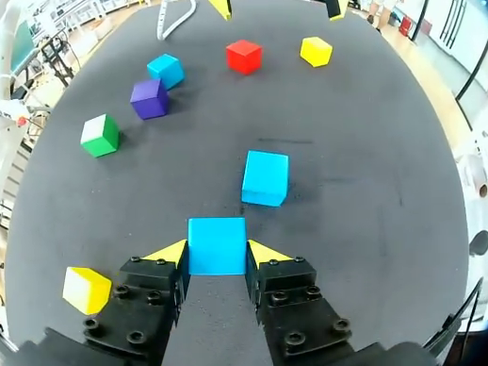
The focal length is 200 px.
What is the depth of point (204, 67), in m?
0.232
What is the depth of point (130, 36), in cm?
31.6
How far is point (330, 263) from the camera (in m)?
0.126
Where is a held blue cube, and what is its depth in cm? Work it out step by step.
Location: (216, 244)
Edge pixels: (188, 247), (246, 245)
Size in pixels = √((246 - 188)² + (247 - 245)²) = 58 px
Real size ≈ 2.9 cm
Distance = focal length × real size / size in pixels = 200 × 2.9 / 58 = 10.0 cm
